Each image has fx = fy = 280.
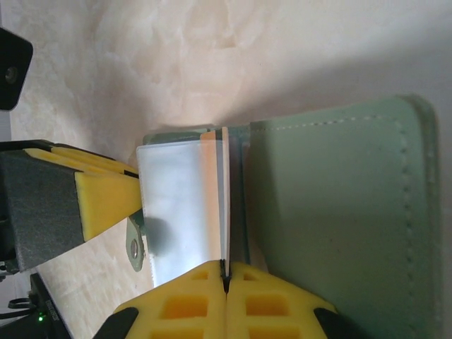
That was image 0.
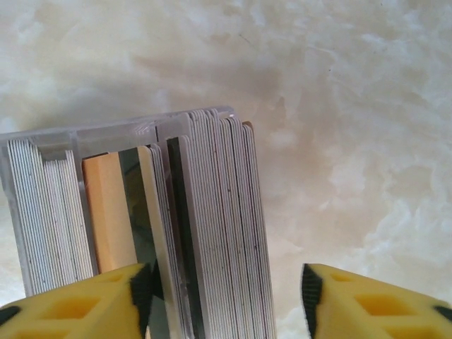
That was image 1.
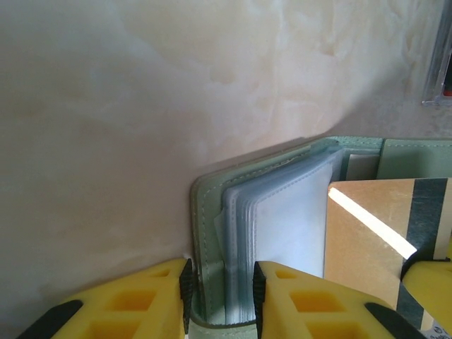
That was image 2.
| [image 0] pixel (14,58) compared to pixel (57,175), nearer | pixel (57,175) |
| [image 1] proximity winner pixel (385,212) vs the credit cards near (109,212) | the credit cards near (109,212) |
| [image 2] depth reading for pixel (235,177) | 9.4 cm |
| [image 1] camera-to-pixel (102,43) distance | 16.2 cm |
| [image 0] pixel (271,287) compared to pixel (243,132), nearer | pixel (271,287) |
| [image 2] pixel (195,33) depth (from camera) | 7.1 cm |
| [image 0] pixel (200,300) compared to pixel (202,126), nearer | pixel (200,300) |
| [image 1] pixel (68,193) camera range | 11.0 cm |
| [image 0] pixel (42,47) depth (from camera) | 29.5 cm |
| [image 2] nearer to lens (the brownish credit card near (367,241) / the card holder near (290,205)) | the card holder |
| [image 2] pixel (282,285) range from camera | 7.1 cm |
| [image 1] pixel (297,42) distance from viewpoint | 18.0 cm |
